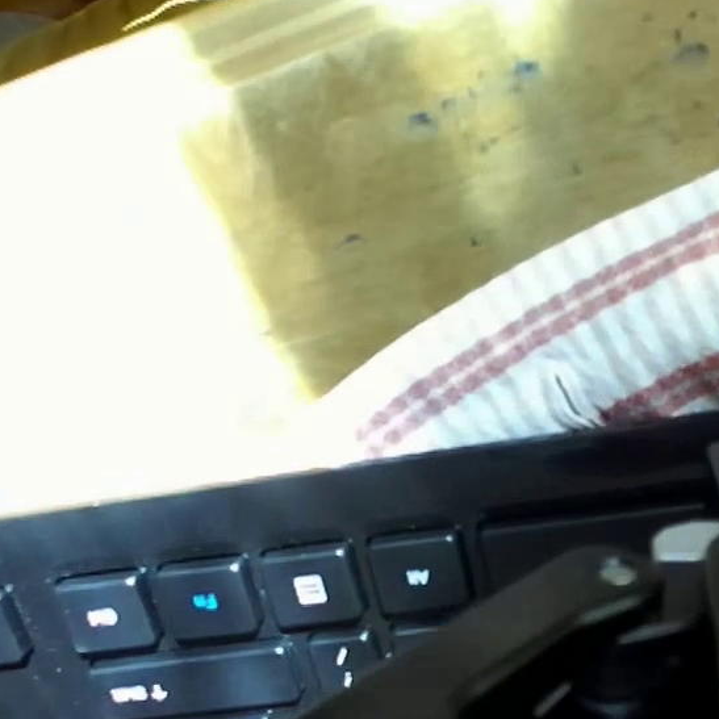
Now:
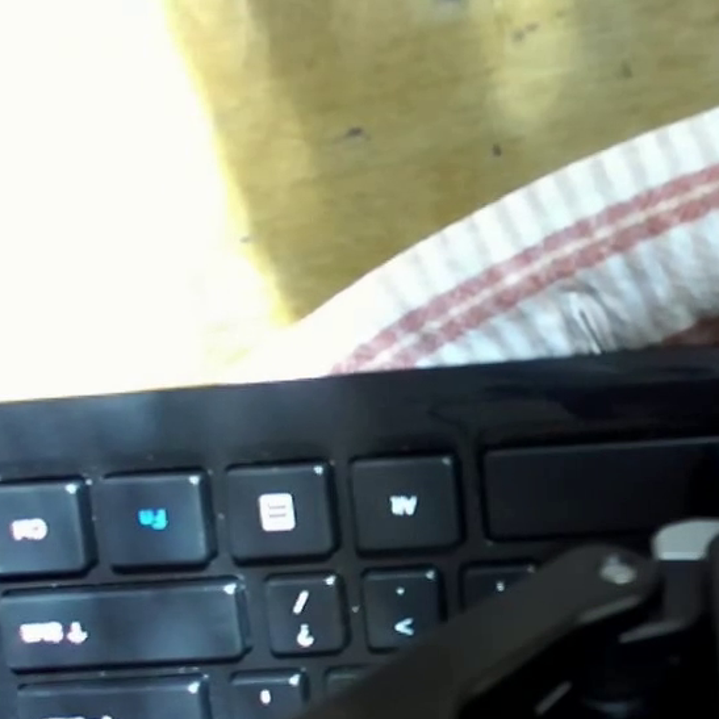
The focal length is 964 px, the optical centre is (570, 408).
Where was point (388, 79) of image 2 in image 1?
[377, 193]
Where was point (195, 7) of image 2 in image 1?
[207, 149]
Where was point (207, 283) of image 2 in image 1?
[239, 373]
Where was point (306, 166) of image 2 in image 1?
[313, 269]
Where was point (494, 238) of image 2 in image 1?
[483, 316]
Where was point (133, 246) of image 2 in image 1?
[173, 349]
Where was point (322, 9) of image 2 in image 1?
[315, 142]
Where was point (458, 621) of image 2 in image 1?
on the gripper
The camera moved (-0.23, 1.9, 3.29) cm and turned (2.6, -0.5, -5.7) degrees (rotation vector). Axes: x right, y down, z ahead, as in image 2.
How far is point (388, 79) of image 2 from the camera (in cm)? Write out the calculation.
Same point in image 1: (377, 193)
Lens distortion: small
Corrected for the turn = (377, 193) rotated by (-2.6, 0.5, 5.7) degrees = (407, 221)
Disparity in y = 221 - 79 = 142 px
Pixels from centre = 221 - 408 = -187 px
Depth = (focal length × move down - pixels from centre × move ahead) / disparity = (964 × 1.9 - (-187) × 3.29) / 142 = (1831.6 - (-615.23)) / 142 = 2446.83 / 142 = 17.2 cm
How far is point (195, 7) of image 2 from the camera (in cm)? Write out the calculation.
Same point in image 1: (207, 149)
Lens distortion: small
Corrected for the turn = (207, 149) rotated by (-2.6, 0.5, 5.7) degrees = (246, 162)
Disparity in y = 162 - 7 = 155 px
Pixels from centre = 162 - 408 = -246 px
Depth = (focal length × move down - pixels from centre × move ahead) / disparity = (964 × 1.9 - (-246) × 3.29) / 155 = (1831.6 - (-809.34)) / 155 = 2640.94 / 155 = 17.0 cm
